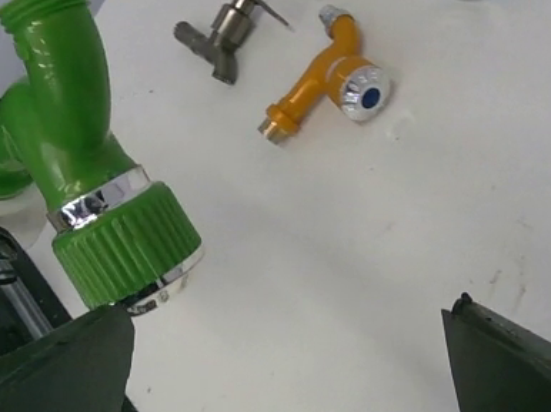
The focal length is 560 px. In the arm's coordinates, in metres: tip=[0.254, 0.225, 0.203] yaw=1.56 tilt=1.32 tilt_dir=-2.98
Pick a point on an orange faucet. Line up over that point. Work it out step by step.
Orange faucet: at (356, 84)
Where the gripper would land: (489, 393)
Error right in the picture ≈ -0.051 m
Error up in the picture ≈ 0.197 m
Picture right, in the arm's axes = (cos(yaw), sin(yaw)) = (cos(1.56), sin(1.56)) = (0.011, 1.000)
Picture up, in the arm's axes = (-sin(yaw), cos(yaw)) = (-1.000, 0.011)
Move = error right * picture right + error up * picture up = -0.051 * (0.011, 1.000) + 0.197 * (-1.000, 0.011) = (-0.198, -0.049) m
Target = tip + move = (0.254, 0.225) + (-0.198, -0.049) = (0.056, 0.176) m
Distance to move = sqrt((-0.198)^2 + (-0.049)^2) = 0.204 m
Lined up to begin with (within 0.02 m)? 0.204 >= 0.02, so no
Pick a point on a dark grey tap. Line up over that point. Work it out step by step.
Dark grey tap: at (231, 24)
Where the gripper would land: (489, 393)
Error right in the picture ≈ -0.170 m
Error up in the picture ≈ 0.319 m
Picture right, in the arm's axes = (cos(yaw), sin(yaw)) = (cos(1.56), sin(1.56)) = (0.011, 1.000)
Picture up, in the arm's axes = (-sin(yaw), cos(yaw)) = (-1.000, 0.011)
Move = error right * picture right + error up * picture up = -0.170 * (0.011, 1.000) + 0.319 * (-1.000, 0.011) = (-0.321, -0.166) m
Target = tip + move = (0.254, 0.225) + (-0.321, -0.166) = (-0.067, 0.059) m
Distance to move = sqrt((-0.321)^2 + (-0.166)^2) = 0.361 m
Lined up to begin with (within 0.02 m)? 0.361 >= 0.02, so no
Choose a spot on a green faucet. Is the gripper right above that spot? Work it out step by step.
Green faucet: at (127, 245)
Where the gripper would land: (489, 393)
Error right in the picture ≈ -0.026 m
Error up in the picture ≈ 0.014 m
Picture right, in the arm's axes = (cos(yaw), sin(yaw)) = (cos(1.56), sin(1.56)) = (0.011, 1.000)
Picture up, in the arm's axes = (-sin(yaw), cos(yaw)) = (-1.000, 0.011)
Move = error right * picture right + error up * picture up = -0.026 * (0.011, 1.000) + 0.014 * (-1.000, 0.011) = (-0.014, -0.026) m
Target = tip + move = (0.254, 0.225) + (-0.014, -0.026) = (0.240, 0.199) m
Distance to move = sqrt((-0.014)^2 + (-0.026)^2) = 0.030 m
Lined up (within 0.02 m)? 0.030 >= 0.02, so no
